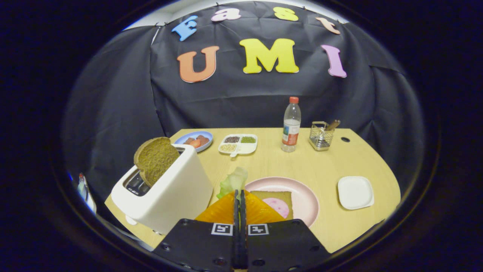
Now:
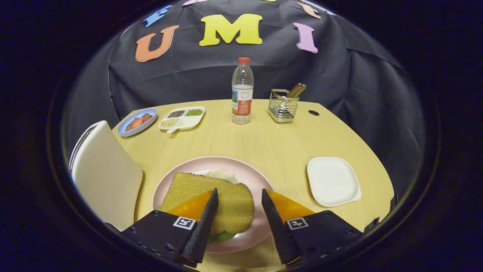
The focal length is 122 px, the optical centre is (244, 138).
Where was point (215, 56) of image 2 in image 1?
[259, 84]
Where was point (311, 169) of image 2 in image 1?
[341, 185]
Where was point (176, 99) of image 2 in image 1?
[224, 123]
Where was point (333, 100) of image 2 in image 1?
[363, 123]
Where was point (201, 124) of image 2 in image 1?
[256, 151]
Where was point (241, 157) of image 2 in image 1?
[293, 177]
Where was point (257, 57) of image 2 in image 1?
[295, 86]
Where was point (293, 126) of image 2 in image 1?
[329, 153]
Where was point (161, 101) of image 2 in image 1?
[210, 123]
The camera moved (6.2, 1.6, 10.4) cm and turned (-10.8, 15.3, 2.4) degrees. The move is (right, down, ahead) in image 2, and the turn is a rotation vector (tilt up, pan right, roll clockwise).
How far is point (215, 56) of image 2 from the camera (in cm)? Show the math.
Match in image 1: (259, 84)
Lens distortion: too large to triangulate
Depth ≈ 50.6 cm
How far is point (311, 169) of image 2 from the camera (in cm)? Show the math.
Match in image 1: (341, 185)
Lens distortion: too large to triangulate
Depth ≈ 23.3 cm
